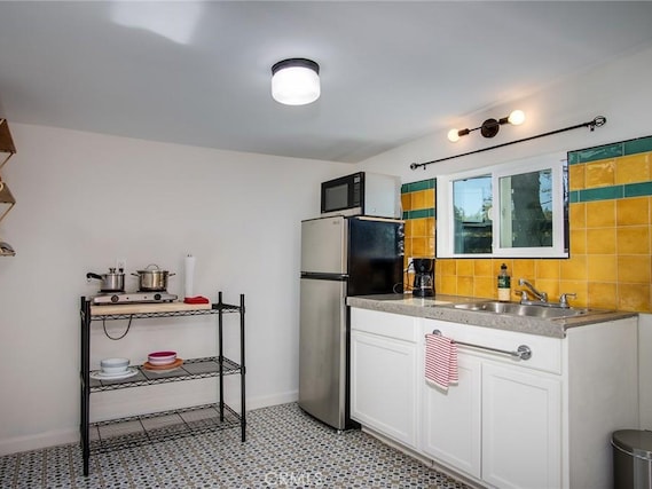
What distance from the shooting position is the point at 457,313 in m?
2.37

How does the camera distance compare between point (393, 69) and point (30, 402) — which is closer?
point (393, 69)

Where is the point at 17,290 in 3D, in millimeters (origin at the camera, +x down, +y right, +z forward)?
(302, -2033, 2862)

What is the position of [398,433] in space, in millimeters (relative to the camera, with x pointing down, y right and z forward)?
(1153, 438, 2723)

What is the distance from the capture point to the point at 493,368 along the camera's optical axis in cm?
218

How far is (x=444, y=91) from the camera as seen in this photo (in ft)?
8.29

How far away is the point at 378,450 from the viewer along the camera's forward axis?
9.39 feet

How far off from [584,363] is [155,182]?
2.96m

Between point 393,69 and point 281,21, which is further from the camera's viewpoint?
point 393,69

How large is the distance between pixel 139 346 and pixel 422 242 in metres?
2.25

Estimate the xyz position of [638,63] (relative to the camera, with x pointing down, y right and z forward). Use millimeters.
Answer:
(-870, 1501, 2183)

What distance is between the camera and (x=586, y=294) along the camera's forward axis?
2384mm

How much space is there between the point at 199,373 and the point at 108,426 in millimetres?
815

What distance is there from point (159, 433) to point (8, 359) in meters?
1.10

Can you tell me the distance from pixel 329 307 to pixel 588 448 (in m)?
1.79

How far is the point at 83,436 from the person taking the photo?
256cm

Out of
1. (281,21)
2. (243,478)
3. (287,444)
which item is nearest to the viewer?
(281,21)

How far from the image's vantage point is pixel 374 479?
2477mm

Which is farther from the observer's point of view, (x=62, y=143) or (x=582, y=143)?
(x=62, y=143)

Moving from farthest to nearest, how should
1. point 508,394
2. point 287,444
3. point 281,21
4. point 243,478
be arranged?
1. point 287,444
2. point 243,478
3. point 508,394
4. point 281,21

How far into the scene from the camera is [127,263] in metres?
3.20

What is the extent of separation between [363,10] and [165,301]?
2.22 metres

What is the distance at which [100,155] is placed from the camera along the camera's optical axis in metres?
3.15
